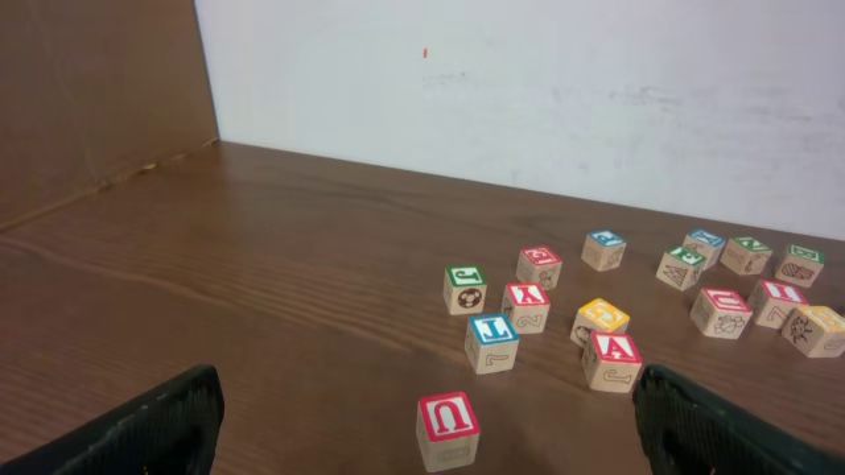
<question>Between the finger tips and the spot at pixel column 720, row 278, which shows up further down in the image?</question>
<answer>the finger tips</answer>
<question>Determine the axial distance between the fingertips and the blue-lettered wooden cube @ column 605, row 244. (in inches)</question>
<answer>12.3</answer>
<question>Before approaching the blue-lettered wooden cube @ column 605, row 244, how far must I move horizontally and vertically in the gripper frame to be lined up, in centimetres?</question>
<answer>right by 18.0, down by 12.3</answer>
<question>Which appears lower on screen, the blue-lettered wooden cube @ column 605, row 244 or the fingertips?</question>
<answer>the fingertips</answer>
